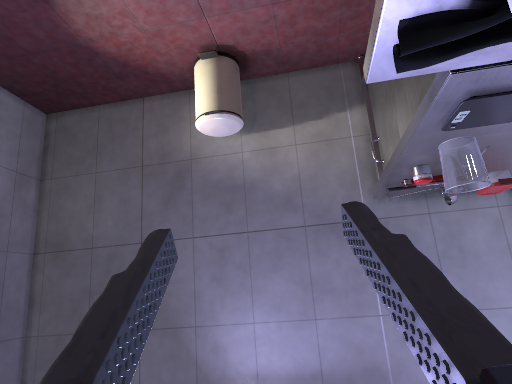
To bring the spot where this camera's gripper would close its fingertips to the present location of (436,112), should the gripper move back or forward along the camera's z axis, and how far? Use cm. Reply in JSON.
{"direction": "forward", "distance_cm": 68.4}

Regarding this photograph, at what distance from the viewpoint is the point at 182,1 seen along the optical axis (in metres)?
1.459

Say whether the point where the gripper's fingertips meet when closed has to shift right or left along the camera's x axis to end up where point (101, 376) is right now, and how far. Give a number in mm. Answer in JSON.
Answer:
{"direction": "left", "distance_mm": 40}

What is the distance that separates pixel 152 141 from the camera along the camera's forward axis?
2.054 m

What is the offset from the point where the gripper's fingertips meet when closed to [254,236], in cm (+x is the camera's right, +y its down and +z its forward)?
(-0.9, 21.2, 163.3)

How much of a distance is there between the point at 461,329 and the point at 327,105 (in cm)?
192.8

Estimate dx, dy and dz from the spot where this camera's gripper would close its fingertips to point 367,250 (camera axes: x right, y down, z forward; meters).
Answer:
(0.040, 0.003, -0.039)

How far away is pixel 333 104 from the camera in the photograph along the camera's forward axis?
1.902m

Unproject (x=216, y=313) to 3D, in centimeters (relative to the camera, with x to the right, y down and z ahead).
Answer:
(-19.8, 61.0, 173.8)

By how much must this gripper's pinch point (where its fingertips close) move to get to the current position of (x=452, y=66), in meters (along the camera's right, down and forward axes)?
(0.377, -0.260, 0.499)

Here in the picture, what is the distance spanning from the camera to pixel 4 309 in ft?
5.869

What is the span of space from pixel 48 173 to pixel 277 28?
5.267 ft

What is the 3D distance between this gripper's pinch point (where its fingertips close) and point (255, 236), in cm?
164.5

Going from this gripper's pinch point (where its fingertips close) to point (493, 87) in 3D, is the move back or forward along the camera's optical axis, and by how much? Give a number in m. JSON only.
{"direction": "forward", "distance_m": 0.588}

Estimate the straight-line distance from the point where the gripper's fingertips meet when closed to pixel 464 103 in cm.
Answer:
80.0

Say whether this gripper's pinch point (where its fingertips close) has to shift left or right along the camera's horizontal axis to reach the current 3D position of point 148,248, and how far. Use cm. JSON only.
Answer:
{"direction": "left", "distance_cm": 4.6}

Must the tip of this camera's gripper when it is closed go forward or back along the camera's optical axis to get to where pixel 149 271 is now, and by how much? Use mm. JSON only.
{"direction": "back", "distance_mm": 38}

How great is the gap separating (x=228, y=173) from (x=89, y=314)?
71.45 inches

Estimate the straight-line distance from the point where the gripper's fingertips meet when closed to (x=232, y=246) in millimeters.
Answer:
1667

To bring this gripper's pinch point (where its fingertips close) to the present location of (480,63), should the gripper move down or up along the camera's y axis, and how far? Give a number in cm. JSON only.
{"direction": "up", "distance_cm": 26.5}
